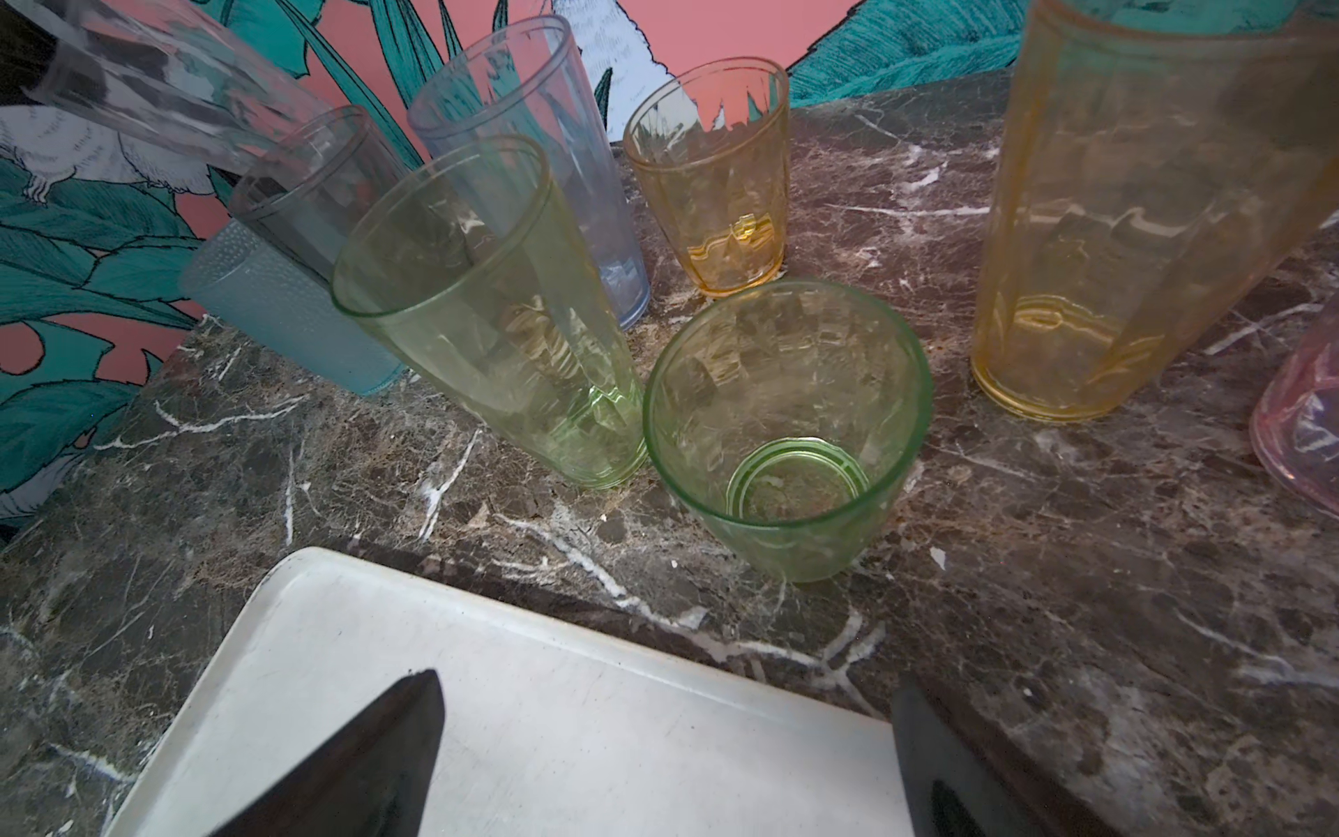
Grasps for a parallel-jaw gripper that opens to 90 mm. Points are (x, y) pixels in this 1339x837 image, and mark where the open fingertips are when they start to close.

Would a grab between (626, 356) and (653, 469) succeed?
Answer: No

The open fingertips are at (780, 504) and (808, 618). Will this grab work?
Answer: Yes

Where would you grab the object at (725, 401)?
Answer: [[679, 547], [946, 444]]

